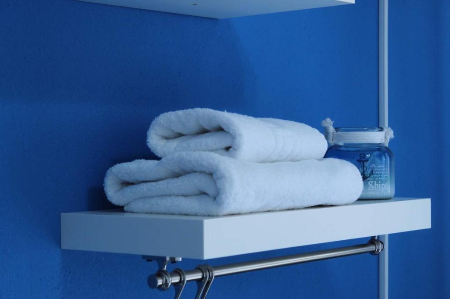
The white floating shelf at (239, 227) and the glass jar at (366, 159): which of them is farther from the lens?
A: the glass jar
B: the white floating shelf
A

The white terry towel at (228, 184) — depth?
A: 4 feet
B: 16 feet
C: 8 feet
D: 2 feet
A

i need the depth for the metal towel rail
A: 1 foot
B: 5 feet
C: 2 feet
B

